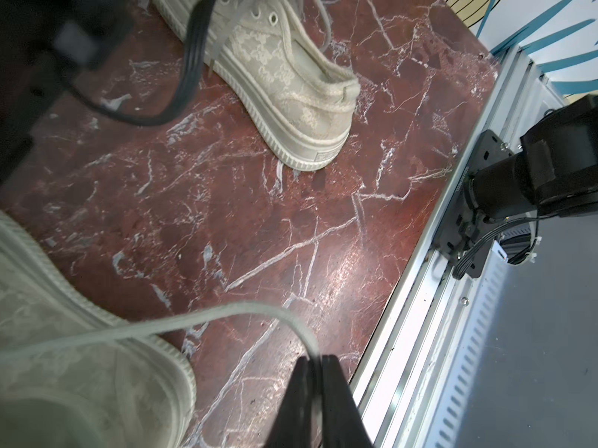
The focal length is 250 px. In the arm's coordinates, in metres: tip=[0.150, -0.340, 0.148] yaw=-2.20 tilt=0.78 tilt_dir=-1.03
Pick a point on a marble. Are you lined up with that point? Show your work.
Marble: pixel (173, 220)
Where the gripper would land, going straight down: (315, 365)
Gap right in the image ≈ -0.075 m
Gap up in the image ≈ 0.080 m
Image right, in the arm's axes = (cos(yaw), sin(yaw)) = (cos(-2.20), sin(-2.20)) = (-0.589, -0.808)
Image up, in the arm's axes = (-sin(yaw), cos(yaw)) = (0.808, -0.589)
Move = gap right × image right + gap up × image up = -0.075 × (-0.589, -0.808) + 0.080 × (0.808, -0.589) = (0.109, 0.013) m
Target = tip + move = (0.150, -0.340) + (0.109, 0.013) = (0.259, -0.327) m
Distance to move = √(0.109² + 0.013²) = 0.110 m
Lined up (within 0.02 m)? 0.110 ≥ 0.02, so no
